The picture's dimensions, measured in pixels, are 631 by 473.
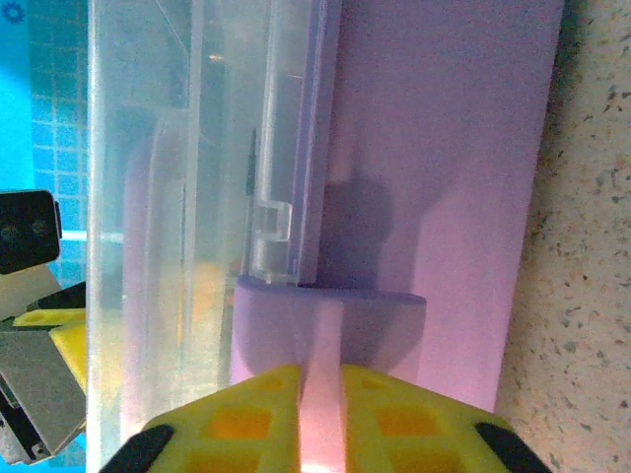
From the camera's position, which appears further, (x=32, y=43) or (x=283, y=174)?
(x=32, y=43)

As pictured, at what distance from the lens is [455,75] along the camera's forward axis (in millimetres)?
100

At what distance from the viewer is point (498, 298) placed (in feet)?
0.353

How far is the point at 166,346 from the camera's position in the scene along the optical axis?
10.7 centimetres

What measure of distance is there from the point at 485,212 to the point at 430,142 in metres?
0.025

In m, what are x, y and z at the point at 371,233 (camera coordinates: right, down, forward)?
(0.014, -0.002, 0.102)

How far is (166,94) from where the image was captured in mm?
102

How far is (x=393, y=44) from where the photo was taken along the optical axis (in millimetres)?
97

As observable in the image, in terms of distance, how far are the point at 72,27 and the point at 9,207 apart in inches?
21.10

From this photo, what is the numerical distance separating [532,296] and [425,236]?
0.051 meters

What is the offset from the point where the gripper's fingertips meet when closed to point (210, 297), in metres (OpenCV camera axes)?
(-0.031, -0.019, 0.014)

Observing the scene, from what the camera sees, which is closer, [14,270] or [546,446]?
[546,446]

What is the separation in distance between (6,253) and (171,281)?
13.9 centimetres

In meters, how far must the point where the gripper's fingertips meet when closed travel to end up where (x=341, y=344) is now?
0.012

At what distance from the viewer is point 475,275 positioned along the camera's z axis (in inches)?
4.19

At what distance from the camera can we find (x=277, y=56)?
9.5 cm

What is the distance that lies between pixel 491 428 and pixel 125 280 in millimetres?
93

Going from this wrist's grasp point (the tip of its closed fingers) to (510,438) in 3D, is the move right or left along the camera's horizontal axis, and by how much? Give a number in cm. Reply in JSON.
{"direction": "right", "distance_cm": 2.8}

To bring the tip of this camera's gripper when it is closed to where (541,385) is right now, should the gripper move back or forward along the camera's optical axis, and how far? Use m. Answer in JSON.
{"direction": "forward", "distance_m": 0.027}

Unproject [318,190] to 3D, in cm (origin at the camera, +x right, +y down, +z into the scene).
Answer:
(0.0, -1.3, 9.7)

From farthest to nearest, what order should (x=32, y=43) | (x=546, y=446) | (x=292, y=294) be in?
(x=32, y=43), (x=546, y=446), (x=292, y=294)

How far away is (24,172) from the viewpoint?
597 millimetres

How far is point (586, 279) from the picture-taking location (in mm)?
107

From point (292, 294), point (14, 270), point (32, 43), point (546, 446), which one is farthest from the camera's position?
point (32, 43)

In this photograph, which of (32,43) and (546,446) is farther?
(32,43)

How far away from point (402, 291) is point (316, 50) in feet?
0.213

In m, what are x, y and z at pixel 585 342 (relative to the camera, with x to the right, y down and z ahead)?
(0.075, 0.028, 0.106)
